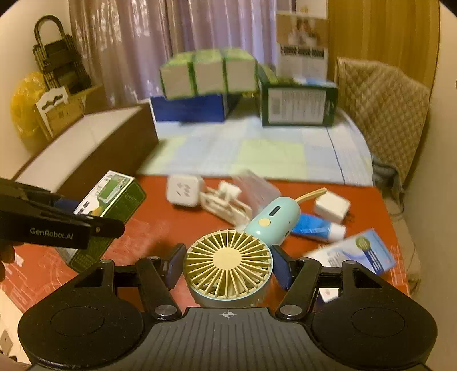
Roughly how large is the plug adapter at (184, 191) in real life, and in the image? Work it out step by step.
Real size ≈ 5.1 cm
Opposite edges: (183, 206), (186, 174)
Apparent size = √((186 − 183)² + (206 − 174)²) = 32 px
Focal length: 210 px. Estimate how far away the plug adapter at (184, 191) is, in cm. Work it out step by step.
Distance = focal length × real size / apparent size = 210 × 5.1 / 32 = 33.5 cm
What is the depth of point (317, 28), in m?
0.355
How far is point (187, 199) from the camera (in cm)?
33.7
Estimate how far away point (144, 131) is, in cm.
45.0
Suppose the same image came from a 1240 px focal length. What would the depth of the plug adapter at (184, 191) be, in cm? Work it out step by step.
Distance = focal length × real size / apparent size = 1240 × 5.1 / 32 = 197.6 cm
